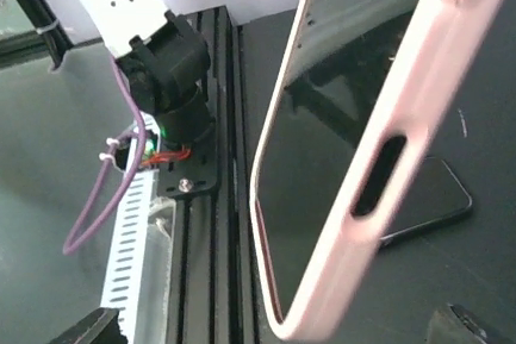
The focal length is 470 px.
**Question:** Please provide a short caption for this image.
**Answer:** Phone in a pink case near robotic equipment

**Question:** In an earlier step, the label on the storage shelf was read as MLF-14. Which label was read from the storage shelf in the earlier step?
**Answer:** MLF-14

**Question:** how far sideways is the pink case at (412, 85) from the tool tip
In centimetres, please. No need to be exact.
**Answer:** The side-to-side move that centers the gripper on the pink case at (412, 85) is 2 cm to the right.

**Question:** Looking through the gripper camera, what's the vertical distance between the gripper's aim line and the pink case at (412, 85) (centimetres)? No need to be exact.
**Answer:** On the wrist cam picture, the pink case at (412, 85) is away from where the fingers aim, vertically, by 5 cm up.

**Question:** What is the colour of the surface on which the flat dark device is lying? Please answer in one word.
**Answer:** Black

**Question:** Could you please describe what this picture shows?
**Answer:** The picture shows a phone in a pink case held upright above a dark surface, with another flat dark device lying behind it and a robotic arm with a purple cable mounted on metal rails to the left.

